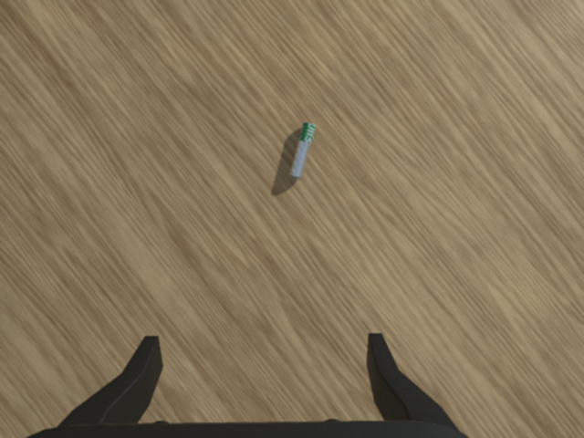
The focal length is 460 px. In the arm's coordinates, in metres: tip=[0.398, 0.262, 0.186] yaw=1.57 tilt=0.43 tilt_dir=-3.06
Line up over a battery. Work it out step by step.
Battery: pixel (302, 151)
Going straight down, the gripper lands at: (292, 269)
Offset right in the picture ≈ 0.010 m
Offset up in the picture ≈ 0.094 m
Picture right, in the arm's axes = (cos(yaw), sin(yaw)) = (cos(1.57), sin(1.57)) = (0.001, 1.000)
Picture up, in the arm's axes = (-sin(yaw), cos(yaw)) = (-1.000, 0.001)
Move = offset right × picture right + offset up × picture up = 0.010 × (0.001, 1.000) + 0.094 × (-1.000, 0.001) = (-0.094, 0.010) m
Goal = tip + move = (0.398, 0.262) + (-0.094, 0.010) = (0.304, 0.272) m
Distance to move = √((-0.094)² + 0.010²) = 0.095 m
Lined up before moving (within 0.02 m)? 0.095 ≥ 0.02, so no
